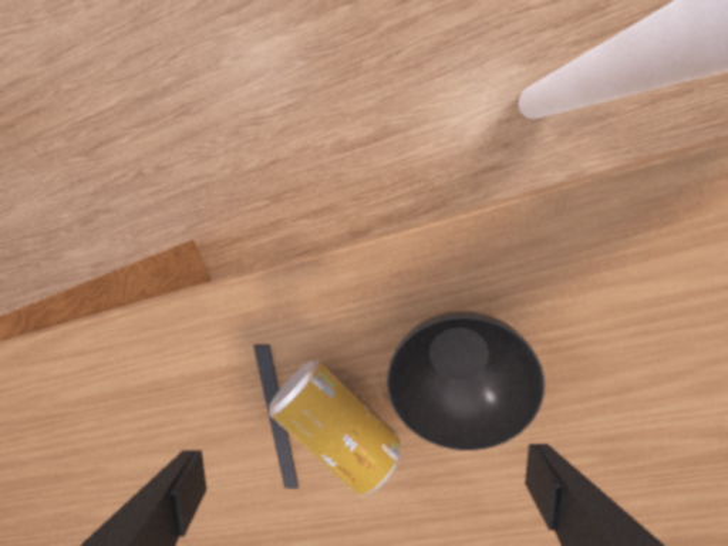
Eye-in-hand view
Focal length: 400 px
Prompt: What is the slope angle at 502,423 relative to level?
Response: 72°.

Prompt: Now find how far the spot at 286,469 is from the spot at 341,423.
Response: 0.147 metres.

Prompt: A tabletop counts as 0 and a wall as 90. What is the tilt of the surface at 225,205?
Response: 0°.

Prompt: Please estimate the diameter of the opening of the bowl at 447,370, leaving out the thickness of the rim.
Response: 0.123 metres.

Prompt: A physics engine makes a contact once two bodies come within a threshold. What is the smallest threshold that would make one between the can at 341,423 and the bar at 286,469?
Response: 0.015 metres.

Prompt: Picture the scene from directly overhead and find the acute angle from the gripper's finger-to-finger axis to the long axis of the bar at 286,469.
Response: 84°.

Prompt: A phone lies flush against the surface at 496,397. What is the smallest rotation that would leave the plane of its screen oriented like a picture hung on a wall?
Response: 40°.

